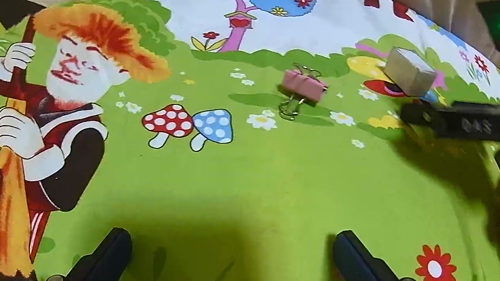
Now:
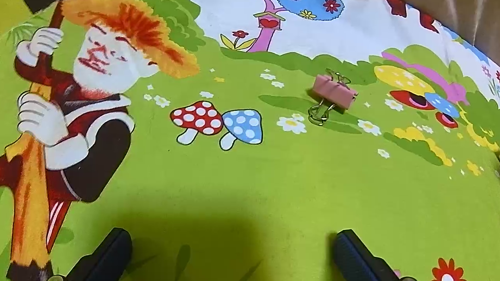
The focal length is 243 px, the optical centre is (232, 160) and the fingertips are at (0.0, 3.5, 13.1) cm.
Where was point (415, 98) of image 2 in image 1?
[391, 87]
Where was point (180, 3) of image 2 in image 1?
[150, 8]
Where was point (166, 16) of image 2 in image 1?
[137, 22]
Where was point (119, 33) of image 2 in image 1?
[89, 43]
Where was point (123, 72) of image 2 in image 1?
[95, 81]
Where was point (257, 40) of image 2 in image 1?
[227, 40]
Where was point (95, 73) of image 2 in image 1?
[68, 84]
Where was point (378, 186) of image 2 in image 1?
[353, 177]
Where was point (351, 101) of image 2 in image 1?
[321, 94]
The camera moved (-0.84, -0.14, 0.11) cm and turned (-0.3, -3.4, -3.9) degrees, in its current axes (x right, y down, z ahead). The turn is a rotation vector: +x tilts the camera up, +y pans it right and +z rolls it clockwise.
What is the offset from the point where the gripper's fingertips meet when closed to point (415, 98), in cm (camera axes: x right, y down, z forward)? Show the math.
In image 1: (391, 87)
Lens distortion: too large to triangulate
Estimated depth ≈ 19.1 cm
Right of the camera ≈ 18.8 cm
Down from the camera ≈ -6.3 cm
Offset = (right, down, depth) - fingertips = (18.8, -6.3, 19.1) - (0.0, 3.5, 13.1) = (18.8, -9.8, 6.0) cm
Between the fingers? no
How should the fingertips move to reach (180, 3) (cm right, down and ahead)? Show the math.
In image 1: (150, 8)
Lens distortion: too large to triangulate
Estimated depth ≈ 22.9 cm
Right of the camera ≈ -5.9 cm
Down from the camera ≈ -17.8 cm
Offset = (right, down, depth) - fingertips = (-5.9, -17.8, 22.9) - (0.0, 3.5, 13.1) = (-5.9, -21.3, 9.8) cm
Between the fingers? no
